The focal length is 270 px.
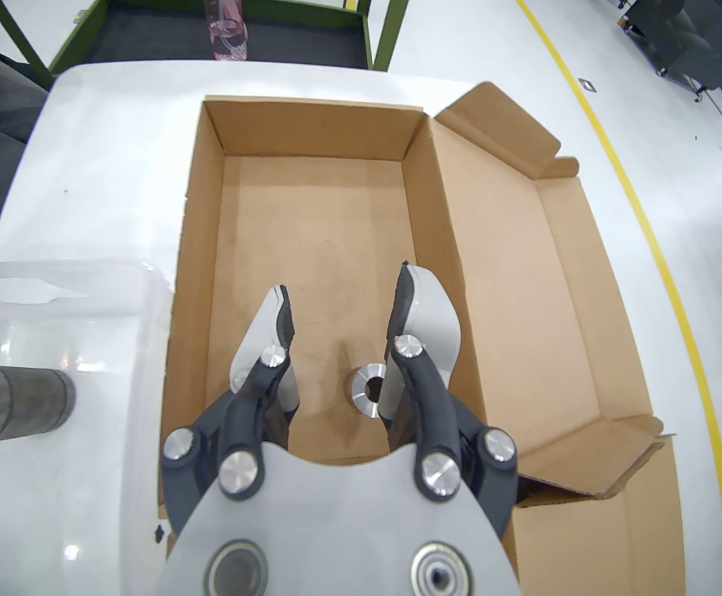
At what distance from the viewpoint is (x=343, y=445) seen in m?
0.228

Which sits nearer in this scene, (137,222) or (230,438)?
(230,438)

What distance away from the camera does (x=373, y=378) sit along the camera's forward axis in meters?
0.203

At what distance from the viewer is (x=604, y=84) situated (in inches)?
65.05

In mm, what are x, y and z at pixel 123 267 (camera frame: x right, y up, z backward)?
(-136, 11, -155)

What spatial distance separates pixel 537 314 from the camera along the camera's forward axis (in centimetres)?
25.7

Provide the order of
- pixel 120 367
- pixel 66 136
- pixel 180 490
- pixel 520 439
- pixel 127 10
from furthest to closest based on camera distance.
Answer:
pixel 127 10, pixel 66 136, pixel 120 367, pixel 520 439, pixel 180 490

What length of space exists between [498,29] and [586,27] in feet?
3.887

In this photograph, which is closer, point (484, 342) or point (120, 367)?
point (484, 342)

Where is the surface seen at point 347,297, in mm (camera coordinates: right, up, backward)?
(-6, -11, -267)

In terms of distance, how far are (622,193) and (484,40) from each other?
119.4 cm

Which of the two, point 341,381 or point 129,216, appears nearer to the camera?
point 341,381

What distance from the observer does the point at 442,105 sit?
1.202 ft

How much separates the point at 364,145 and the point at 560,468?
337 mm

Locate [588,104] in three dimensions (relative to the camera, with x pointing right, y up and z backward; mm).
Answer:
(1452, 1114, -1513)

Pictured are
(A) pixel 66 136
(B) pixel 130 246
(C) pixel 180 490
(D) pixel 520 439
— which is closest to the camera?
(C) pixel 180 490

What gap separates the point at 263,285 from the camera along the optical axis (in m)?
0.259

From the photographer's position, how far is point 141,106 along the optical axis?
0.306 m

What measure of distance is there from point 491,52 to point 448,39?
0.899 feet

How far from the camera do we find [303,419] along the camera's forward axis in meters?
0.230

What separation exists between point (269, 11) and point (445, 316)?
0.915 m

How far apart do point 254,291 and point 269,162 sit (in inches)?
5.91

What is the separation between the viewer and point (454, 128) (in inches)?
10.87
